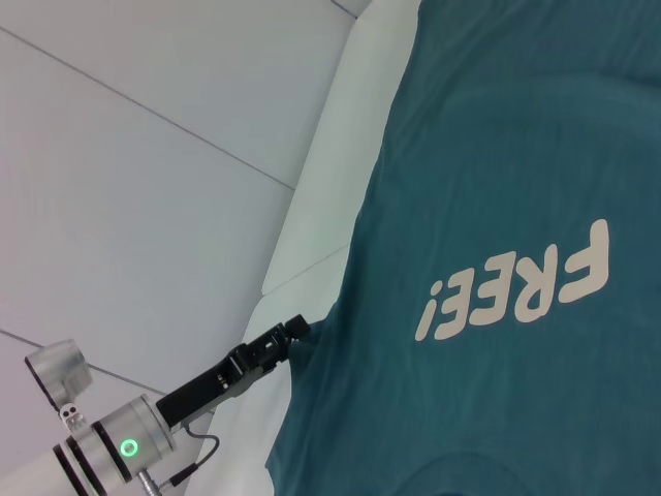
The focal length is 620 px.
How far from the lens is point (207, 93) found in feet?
3.34

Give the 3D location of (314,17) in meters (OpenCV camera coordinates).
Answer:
(-0.039, -0.424, 1.141)

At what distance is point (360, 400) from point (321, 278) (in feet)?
0.79

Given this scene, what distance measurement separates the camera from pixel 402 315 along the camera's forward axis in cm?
51.5

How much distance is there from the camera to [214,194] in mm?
992

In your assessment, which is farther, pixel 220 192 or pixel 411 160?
pixel 220 192

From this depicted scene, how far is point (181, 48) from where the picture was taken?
1007mm

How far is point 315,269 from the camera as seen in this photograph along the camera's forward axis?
767 mm

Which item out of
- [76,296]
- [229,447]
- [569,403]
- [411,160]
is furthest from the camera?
[76,296]

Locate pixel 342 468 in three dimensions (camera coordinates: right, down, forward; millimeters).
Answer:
(5, 169, 489)

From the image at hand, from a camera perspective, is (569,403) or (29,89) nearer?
(569,403)

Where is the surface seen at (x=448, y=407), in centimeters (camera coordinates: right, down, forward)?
(7.3, 10.2, 40.9)

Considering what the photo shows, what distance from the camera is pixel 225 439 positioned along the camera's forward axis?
0.78 m

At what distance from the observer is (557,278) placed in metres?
0.38

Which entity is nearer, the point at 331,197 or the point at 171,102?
the point at 331,197

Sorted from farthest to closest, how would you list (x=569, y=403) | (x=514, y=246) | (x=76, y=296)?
(x=76, y=296) → (x=514, y=246) → (x=569, y=403)

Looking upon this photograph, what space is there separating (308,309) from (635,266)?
0.45m

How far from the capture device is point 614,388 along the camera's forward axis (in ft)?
1.00

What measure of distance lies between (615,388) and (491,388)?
0.293ft

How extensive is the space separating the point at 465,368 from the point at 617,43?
0.24 m

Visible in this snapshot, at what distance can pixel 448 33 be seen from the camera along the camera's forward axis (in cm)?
71.9

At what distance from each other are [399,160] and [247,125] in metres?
0.44

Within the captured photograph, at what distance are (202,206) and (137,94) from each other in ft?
0.64
